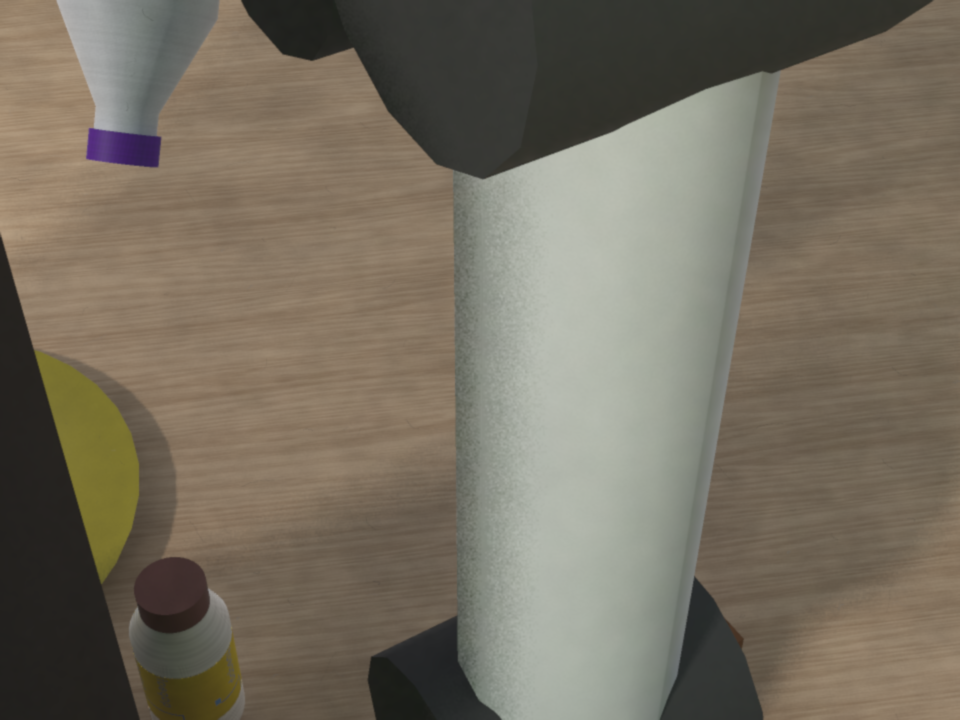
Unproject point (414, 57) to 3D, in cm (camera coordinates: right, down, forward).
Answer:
(-1.4, -6.2, 31.8)

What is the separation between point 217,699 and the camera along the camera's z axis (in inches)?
26.61

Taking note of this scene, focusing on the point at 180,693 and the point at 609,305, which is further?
the point at 180,693

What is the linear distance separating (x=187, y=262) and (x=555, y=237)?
2.006ft

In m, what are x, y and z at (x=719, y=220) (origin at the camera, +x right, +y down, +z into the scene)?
(0.054, -0.032, 0.351)

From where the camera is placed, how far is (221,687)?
673 millimetres

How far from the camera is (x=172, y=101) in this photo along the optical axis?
1.043 metres

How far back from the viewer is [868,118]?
102.8 cm

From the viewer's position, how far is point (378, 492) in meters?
0.798

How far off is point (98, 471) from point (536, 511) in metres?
0.430

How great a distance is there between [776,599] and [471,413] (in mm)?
381

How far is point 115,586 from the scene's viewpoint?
755 millimetres

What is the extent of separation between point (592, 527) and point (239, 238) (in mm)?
568

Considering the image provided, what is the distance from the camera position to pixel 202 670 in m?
0.656

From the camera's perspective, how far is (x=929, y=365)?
2.831ft

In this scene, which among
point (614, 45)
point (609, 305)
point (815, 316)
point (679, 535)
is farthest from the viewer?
point (815, 316)

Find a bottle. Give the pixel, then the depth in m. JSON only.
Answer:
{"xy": [184, 645], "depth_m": 0.646}
